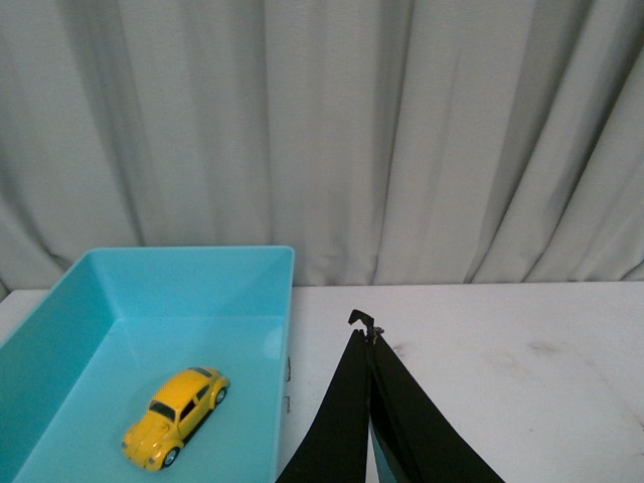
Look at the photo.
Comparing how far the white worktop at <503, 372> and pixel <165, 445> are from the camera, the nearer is pixel <165, 445>.
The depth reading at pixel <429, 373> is 44.0 centimeters.
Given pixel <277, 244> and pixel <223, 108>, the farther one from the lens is pixel <277, 244>.
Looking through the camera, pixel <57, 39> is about 35.3 centimeters away.
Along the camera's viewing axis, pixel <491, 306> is 53.4 centimeters out.
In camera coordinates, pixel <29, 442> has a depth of 35.1 centimeters.
